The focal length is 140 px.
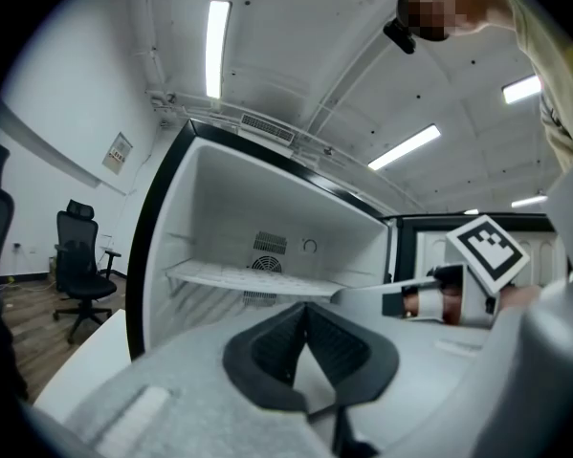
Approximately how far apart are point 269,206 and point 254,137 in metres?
2.444

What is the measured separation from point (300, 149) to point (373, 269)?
2.765 metres

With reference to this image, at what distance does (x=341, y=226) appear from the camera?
1.097 ft

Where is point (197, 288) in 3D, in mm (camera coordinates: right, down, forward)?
(-199, 130, 281)

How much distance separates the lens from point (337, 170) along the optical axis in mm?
2941

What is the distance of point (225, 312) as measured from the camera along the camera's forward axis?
304mm

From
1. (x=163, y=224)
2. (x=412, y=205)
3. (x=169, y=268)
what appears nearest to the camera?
(x=163, y=224)

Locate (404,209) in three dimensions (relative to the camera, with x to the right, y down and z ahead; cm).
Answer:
(356.8, -61.4, 359.7)

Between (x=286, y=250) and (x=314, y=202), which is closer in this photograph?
(x=314, y=202)

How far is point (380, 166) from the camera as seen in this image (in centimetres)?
208.8

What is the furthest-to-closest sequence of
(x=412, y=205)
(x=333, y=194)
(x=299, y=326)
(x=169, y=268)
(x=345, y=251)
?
(x=412, y=205), (x=345, y=251), (x=333, y=194), (x=169, y=268), (x=299, y=326)

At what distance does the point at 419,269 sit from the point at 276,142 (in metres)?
2.641

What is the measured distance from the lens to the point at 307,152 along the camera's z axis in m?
2.600

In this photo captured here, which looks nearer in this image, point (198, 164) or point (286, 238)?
point (198, 164)

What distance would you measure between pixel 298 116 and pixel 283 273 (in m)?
2.789

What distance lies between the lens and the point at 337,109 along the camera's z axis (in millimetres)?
1849

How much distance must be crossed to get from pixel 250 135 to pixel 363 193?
260.7cm

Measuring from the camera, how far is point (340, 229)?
35.7 cm

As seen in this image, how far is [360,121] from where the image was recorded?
2047mm

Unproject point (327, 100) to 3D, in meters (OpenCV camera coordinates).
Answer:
(0.593, -1.978, 1.743)

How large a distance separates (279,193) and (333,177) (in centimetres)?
284.7

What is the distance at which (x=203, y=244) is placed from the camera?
0.978 feet

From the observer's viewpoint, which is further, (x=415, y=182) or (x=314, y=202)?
(x=415, y=182)
